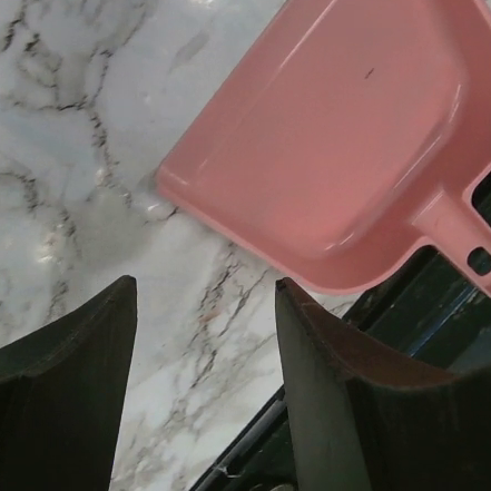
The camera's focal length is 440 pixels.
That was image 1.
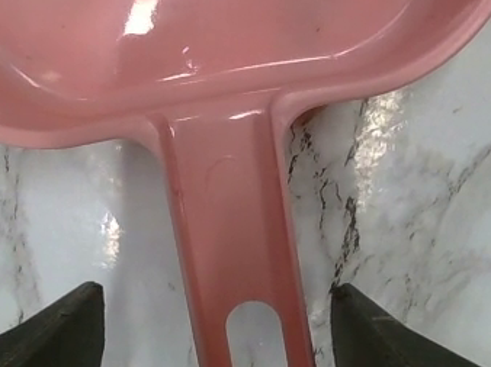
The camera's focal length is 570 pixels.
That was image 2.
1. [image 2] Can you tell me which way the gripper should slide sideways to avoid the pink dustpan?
right
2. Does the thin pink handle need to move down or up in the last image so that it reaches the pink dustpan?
up
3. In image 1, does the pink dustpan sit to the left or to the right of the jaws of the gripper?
right
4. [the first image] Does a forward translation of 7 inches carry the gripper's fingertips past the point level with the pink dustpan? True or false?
true
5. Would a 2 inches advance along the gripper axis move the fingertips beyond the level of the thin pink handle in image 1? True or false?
false
